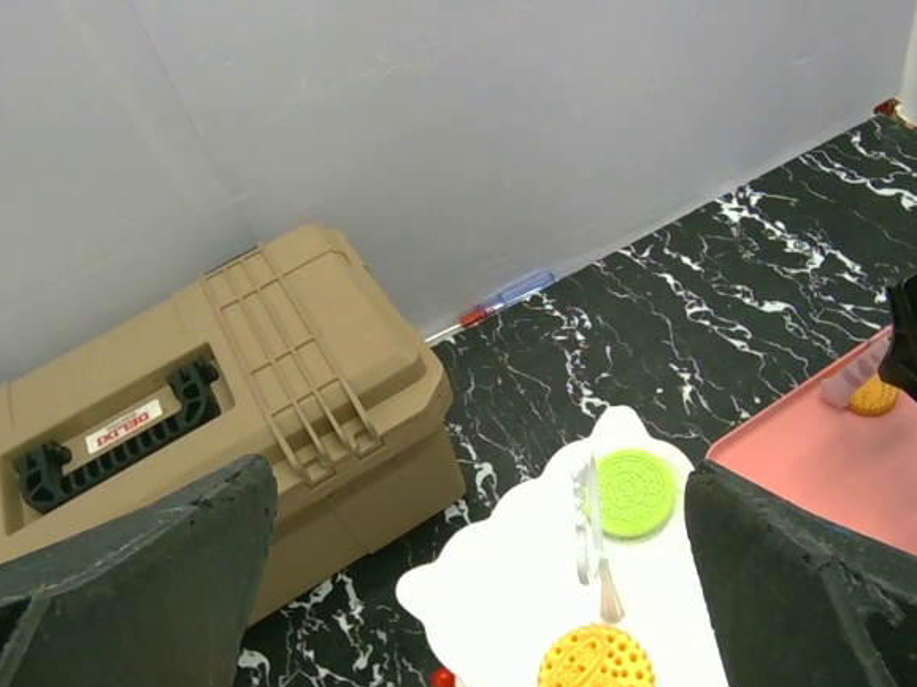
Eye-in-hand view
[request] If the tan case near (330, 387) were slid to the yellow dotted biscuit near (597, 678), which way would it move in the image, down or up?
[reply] down
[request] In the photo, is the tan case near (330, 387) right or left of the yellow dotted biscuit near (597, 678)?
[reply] left
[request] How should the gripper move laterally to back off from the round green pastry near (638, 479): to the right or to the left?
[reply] left
